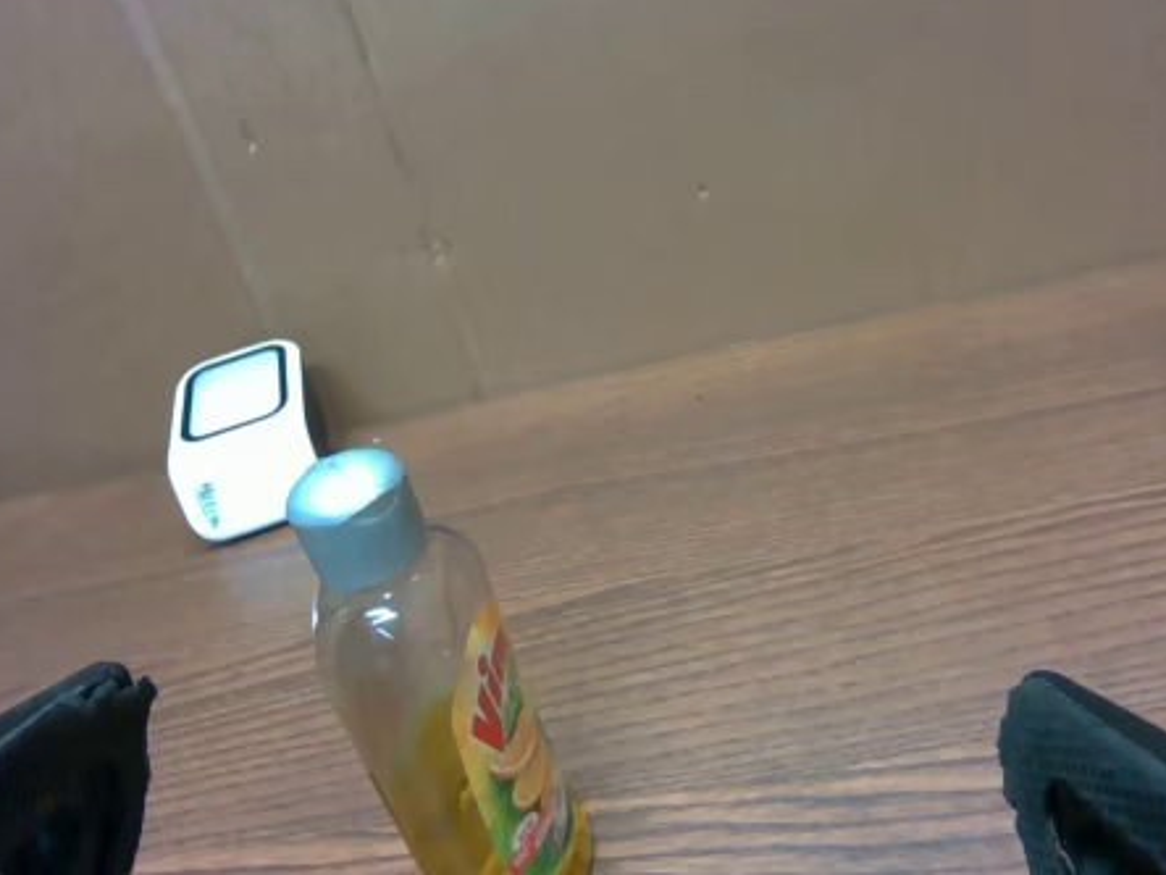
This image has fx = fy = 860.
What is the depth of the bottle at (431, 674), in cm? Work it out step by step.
Physical size ~ 4.8 cm
Opposite edges: (338, 713), (508, 644)
Size in the image = sqrt((508 - 338)**2 + (713 - 644)**2) = 183 px
Distance = focal length * physical size / size in the image = 860 * 4.8 / 183 = 22.6 cm
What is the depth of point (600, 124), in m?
0.56
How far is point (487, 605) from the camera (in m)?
0.24
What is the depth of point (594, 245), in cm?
60.1
